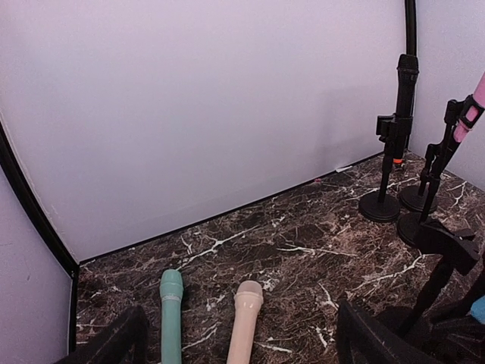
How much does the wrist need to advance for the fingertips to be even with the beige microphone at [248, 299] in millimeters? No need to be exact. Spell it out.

two hundred seventeen millimetres

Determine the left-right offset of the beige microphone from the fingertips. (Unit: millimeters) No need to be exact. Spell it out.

fifteen millimetres to the right

